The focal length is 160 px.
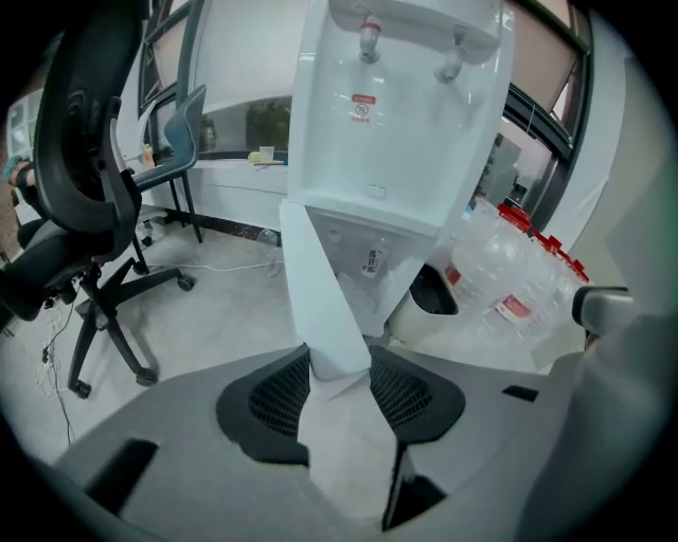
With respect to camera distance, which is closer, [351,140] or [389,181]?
[351,140]

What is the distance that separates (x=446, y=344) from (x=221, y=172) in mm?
1242

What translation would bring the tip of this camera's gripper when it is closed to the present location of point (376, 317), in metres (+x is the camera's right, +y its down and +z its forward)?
(0.114, 0.103, 0.383)

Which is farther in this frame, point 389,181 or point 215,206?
point 215,206

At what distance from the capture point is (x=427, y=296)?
1.713 feet

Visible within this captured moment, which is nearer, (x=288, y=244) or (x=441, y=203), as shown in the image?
(x=288, y=244)

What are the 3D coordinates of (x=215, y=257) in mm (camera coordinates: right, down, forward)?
(-595, -52, 661)

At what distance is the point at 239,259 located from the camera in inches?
26.88

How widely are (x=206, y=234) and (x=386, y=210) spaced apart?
1021 mm

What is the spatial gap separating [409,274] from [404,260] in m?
0.038

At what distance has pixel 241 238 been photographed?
0.796 m

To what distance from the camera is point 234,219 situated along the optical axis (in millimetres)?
746

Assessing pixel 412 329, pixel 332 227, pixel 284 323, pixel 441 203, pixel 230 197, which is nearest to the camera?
pixel 441 203

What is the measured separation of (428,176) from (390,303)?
1.111ft

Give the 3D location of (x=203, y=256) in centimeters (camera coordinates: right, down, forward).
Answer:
(-66.6, -5.9, 65.2)

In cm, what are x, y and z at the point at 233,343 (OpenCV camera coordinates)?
(-32.8, 23.5, 42.0)

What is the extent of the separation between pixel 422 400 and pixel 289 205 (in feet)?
0.936

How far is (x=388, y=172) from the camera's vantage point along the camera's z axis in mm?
228

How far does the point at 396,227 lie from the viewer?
26.5 centimetres

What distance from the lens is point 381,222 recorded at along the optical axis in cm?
25.8

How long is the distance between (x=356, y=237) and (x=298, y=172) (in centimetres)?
24.6

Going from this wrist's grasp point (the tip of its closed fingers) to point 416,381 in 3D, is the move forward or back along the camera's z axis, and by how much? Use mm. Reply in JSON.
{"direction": "back", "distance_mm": 55}

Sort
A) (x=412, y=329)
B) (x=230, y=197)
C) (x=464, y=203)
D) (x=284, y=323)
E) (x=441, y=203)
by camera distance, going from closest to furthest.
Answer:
(x=464, y=203)
(x=441, y=203)
(x=412, y=329)
(x=284, y=323)
(x=230, y=197)

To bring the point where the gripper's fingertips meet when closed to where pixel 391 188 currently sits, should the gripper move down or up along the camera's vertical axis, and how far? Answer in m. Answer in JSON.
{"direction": "up", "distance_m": 0.187}

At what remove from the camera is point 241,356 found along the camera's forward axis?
0.400 metres

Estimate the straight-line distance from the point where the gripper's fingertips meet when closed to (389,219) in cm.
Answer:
20.5

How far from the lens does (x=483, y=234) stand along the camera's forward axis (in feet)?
1.291
